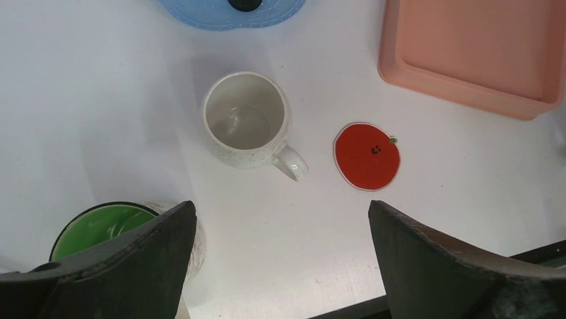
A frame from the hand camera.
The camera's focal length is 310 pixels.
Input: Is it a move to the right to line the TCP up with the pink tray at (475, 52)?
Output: yes
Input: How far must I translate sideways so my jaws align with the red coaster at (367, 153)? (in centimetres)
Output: 10 cm right
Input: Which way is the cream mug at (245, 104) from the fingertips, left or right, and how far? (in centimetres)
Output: 4 cm left
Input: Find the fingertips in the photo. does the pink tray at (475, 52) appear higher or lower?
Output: higher
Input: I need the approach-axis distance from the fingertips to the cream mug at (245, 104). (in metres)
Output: approximately 0.19 m
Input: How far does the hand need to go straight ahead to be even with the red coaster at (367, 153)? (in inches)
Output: approximately 7 in
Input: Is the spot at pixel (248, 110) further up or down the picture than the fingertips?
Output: up
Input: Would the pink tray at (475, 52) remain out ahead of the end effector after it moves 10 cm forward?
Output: yes
